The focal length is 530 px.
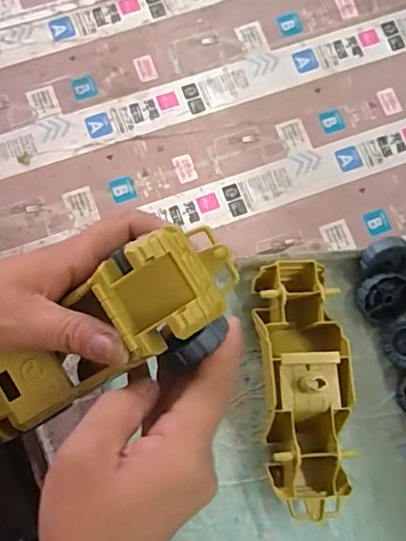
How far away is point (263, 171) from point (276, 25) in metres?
0.136

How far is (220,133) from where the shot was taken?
46.7 centimetres

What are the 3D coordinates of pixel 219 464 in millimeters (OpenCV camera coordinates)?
(11, 147, 393)

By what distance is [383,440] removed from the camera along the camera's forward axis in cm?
42.3

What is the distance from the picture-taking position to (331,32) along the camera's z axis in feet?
1.665

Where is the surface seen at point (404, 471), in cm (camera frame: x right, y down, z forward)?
(15.1, 15.7, 42.1)

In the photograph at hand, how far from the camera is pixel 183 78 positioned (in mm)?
473

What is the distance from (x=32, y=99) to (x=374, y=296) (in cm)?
32.1

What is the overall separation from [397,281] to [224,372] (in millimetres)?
216

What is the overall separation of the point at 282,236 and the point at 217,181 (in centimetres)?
7.0

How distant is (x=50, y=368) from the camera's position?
289 mm

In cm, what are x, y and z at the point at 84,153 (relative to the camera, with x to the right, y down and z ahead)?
(-10.1, -9.4, 44.2)

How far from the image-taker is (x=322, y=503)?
1.203 feet

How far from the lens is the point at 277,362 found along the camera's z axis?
0.374 metres

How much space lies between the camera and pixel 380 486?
0.417 m

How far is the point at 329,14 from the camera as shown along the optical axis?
509 millimetres
